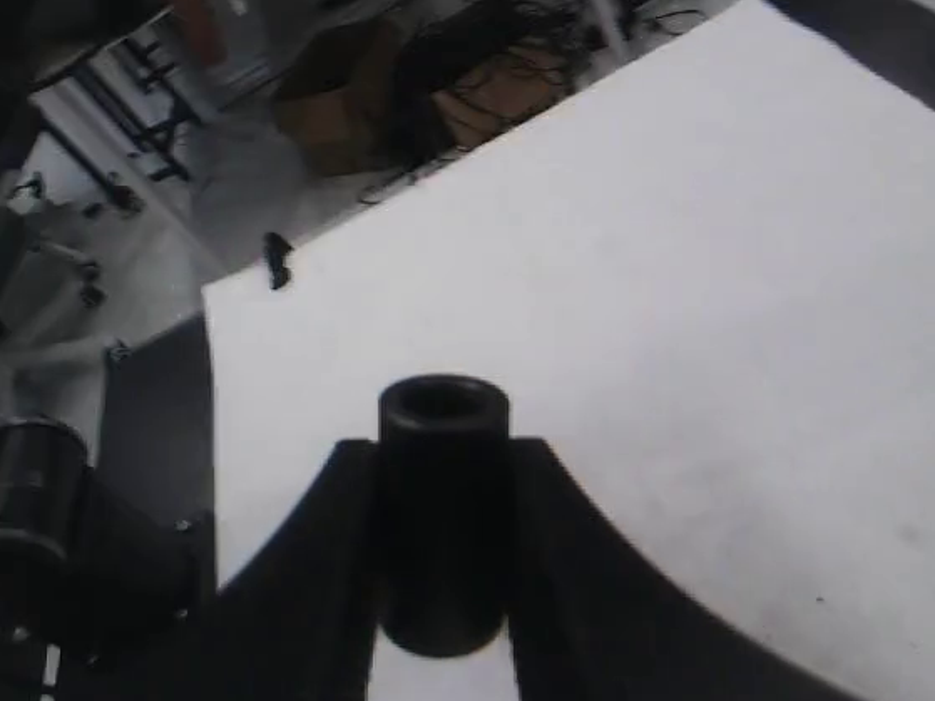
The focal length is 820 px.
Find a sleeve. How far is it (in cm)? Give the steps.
Location: (442, 527)
Opposite edges: (444, 375), (444, 658)
Apparent size = 658 − 375 = 283 px
Actual size ≈ 3.7 cm
Distance from the camera = focal length × actual size / apparent size = 820 × 3.7 / 283 = 10.7 cm
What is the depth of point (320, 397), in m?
0.654
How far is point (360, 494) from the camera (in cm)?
9.6
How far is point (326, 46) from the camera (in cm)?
231.5
